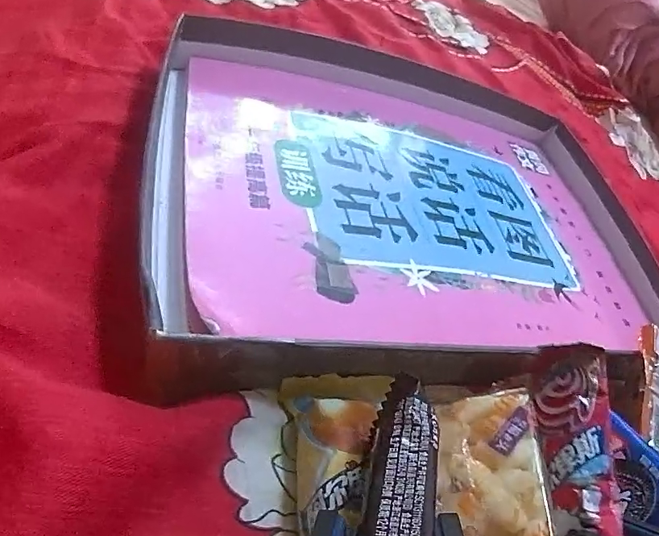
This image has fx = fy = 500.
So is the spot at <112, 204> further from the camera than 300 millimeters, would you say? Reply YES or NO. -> NO
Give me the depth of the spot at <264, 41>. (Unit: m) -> 0.289 meters
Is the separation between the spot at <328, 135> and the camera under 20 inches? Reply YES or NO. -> YES
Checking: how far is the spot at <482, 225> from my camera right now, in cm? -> 27.4 centimeters
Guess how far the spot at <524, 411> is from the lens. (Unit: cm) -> 14.8 centimeters
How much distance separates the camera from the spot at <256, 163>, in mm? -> 236 millimeters
